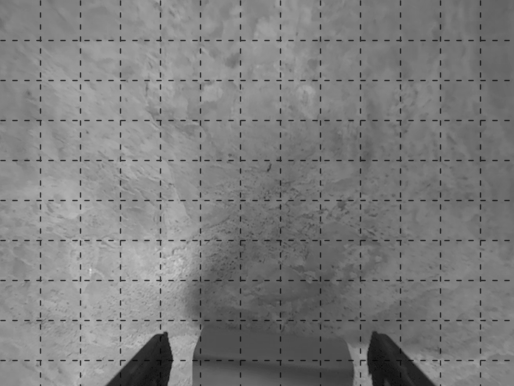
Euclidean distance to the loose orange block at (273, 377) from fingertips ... 1 cm
